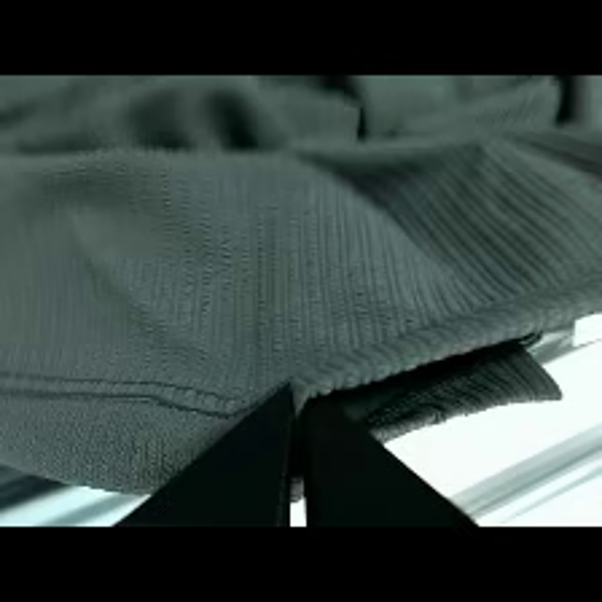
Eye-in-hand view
Operator: In this picture, how far from the camera is point [514, 447]?
Robot: 40.4 cm
Operator: Tell me the distance between the camera and point [565, 487].
Robot: 41.4 cm
Operator: Based on this photo, what's the distance between point [458, 479] and point [571, 477]?
Robot: 8.2 cm
